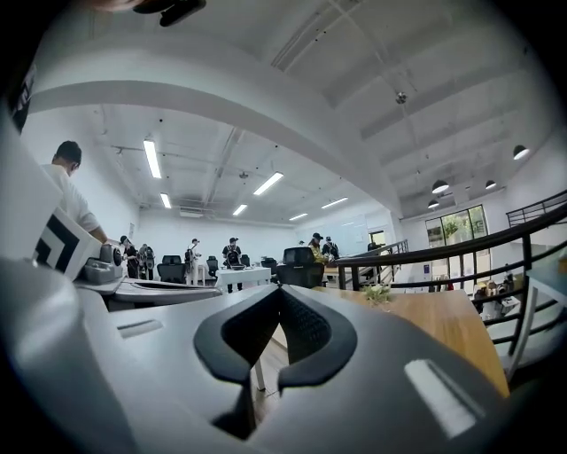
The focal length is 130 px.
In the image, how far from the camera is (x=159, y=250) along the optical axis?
4177mm

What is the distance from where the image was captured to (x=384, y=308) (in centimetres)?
58.5

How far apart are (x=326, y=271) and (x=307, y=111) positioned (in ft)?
8.24

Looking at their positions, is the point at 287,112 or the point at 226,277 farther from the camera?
the point at 226,277

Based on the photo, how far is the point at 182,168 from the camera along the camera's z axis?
310.1 cm

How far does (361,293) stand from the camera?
902 mm

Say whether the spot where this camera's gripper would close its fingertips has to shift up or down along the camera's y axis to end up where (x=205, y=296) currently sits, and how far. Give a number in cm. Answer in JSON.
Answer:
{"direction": "down", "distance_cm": 2.1}

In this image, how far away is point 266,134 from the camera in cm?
112.0

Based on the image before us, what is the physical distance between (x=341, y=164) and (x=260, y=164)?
2.71 meters

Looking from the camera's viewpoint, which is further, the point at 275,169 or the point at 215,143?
the point at 275,169

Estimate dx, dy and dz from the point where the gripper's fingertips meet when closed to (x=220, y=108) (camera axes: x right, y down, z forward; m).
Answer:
(-0.471, -0.929, 0.686)

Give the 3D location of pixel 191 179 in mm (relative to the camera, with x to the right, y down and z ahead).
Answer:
(-2885, -1368, 3700)

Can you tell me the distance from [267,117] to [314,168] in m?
3.63

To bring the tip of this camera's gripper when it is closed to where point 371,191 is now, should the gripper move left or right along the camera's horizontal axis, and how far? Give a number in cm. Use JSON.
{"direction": "right", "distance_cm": 196.2}

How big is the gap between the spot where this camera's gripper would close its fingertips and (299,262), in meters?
1.33

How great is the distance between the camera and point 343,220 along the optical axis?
19.033 feet

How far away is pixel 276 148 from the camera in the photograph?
3233 millimetres

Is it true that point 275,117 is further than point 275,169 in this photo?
No

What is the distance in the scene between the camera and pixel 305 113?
1353 mm

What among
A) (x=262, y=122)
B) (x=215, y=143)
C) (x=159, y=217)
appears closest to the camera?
(x=262, y=122)

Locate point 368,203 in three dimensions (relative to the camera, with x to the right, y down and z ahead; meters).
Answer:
(3.718, -0.824, 5.220)

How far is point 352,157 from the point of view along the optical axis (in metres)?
1.98

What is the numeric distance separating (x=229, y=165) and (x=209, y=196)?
6.198ft

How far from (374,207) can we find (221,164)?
586.0 centimetres

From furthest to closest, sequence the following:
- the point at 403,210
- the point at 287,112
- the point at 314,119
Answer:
1. the point at 403,210
2. the point at 314,119
3. the point at 287,112

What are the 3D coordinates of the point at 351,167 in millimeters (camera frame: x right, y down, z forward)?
(1033, -831, 1802)

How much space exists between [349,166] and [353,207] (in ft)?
14.54
